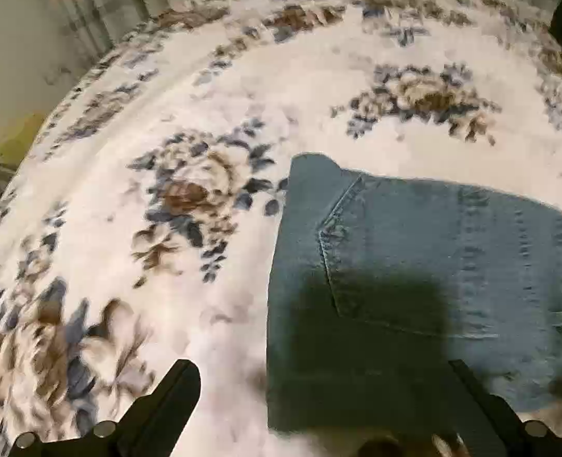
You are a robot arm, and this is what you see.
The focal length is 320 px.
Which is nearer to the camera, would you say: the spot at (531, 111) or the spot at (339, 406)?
the spot at (339, 406)
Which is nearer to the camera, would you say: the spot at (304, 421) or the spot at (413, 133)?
the spot at (304, 421)
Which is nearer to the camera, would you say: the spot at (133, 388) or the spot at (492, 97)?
the spot at (133, 388)
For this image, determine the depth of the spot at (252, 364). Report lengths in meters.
0.235 meters
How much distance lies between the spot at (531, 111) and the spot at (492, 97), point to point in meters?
0.068 meters
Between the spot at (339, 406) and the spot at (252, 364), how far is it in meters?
0.076 meters
